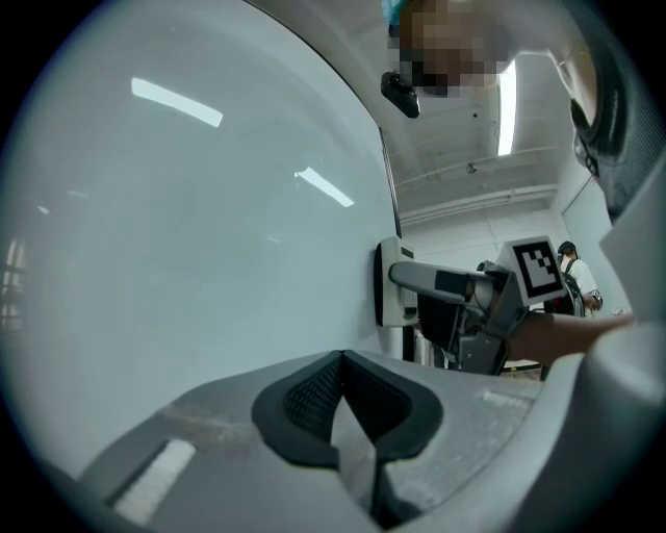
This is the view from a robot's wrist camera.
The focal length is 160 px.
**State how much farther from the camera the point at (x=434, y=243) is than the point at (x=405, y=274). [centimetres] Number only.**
251.1

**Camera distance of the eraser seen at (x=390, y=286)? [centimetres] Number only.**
17.9

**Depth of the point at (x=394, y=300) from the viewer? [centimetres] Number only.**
17.6

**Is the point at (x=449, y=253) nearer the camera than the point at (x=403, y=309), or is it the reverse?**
point at (x=403, y=309)

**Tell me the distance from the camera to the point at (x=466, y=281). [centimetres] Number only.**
12.6

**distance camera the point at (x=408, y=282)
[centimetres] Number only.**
15.8

